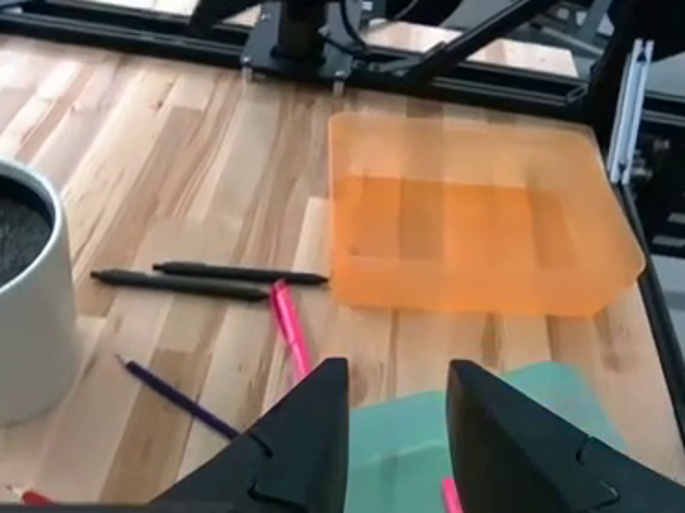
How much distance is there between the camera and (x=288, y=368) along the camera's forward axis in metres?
0.452

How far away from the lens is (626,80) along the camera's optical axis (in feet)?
2.175

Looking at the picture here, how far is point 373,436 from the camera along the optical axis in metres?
0.389

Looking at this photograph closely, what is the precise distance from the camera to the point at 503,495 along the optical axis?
76 millimetres

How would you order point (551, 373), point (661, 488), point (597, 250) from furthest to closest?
point (597, 250), point (551, 373), point (661, 488)

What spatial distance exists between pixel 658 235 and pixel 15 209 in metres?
0.791

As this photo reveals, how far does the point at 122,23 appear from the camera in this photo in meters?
0.755

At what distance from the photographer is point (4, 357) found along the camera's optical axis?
1.111 feet

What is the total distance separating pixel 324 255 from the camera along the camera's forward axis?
53.5 centimetres

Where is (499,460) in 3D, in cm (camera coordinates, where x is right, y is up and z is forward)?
(2.1, -2.7, 7.8)

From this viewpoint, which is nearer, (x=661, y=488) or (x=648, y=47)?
(x=661, y=488)

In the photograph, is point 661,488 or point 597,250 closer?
point 661,488

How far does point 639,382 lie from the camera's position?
1.559 feet

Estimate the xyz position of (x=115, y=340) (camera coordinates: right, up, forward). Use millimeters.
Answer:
(-172, -64, 453)

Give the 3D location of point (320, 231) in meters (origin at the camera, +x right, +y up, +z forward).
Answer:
(-0.020, 0.022, 0.557)

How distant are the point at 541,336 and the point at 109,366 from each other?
13.55 inches

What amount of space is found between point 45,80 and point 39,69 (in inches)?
0.93

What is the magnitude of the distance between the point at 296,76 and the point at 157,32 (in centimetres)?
19.6

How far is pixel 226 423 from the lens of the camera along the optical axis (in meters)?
0.413

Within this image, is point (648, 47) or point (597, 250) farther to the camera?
point (648, 47)

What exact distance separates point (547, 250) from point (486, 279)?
127 mm

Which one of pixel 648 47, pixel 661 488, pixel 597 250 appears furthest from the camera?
pixel 648 47

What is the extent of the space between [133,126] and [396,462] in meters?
0.439
